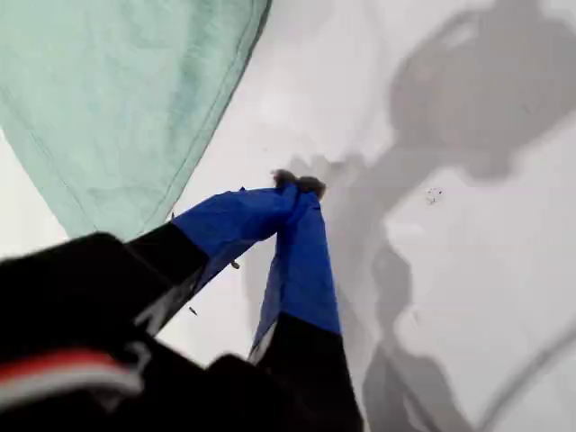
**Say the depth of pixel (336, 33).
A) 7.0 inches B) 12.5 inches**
A

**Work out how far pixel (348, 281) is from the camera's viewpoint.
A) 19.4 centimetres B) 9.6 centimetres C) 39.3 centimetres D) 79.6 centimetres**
A

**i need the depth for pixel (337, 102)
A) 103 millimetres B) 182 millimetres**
B

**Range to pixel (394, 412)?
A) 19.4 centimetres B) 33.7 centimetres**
A

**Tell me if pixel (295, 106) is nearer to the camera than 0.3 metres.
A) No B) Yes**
B

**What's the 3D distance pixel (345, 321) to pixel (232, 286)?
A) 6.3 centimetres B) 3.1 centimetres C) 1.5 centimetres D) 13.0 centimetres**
A

